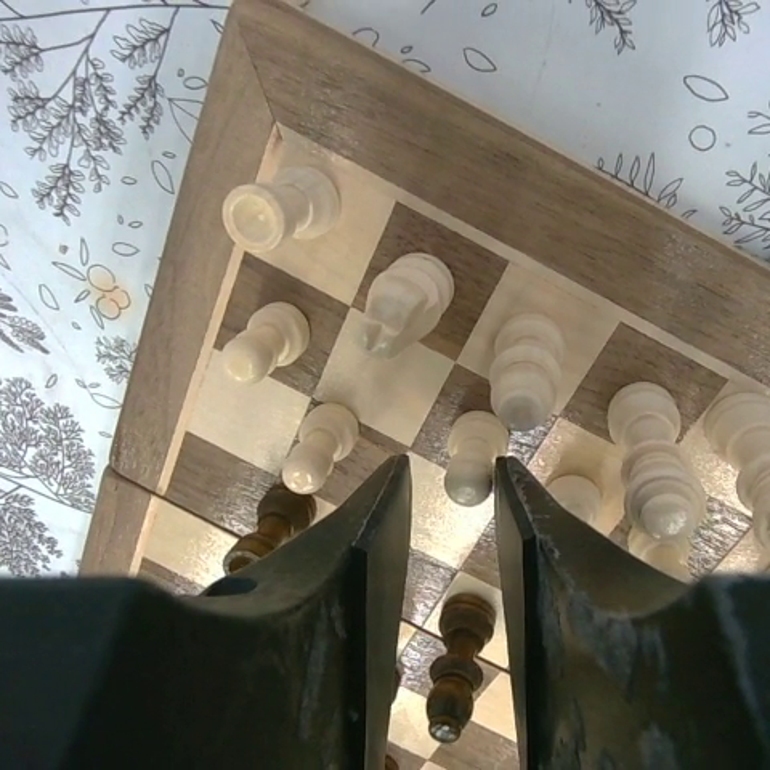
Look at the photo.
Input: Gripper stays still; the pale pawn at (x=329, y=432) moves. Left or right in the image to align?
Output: right
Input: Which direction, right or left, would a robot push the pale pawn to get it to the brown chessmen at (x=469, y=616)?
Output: right
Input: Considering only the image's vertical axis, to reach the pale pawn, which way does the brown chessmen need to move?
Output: up
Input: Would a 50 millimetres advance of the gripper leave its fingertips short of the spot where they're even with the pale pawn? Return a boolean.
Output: False
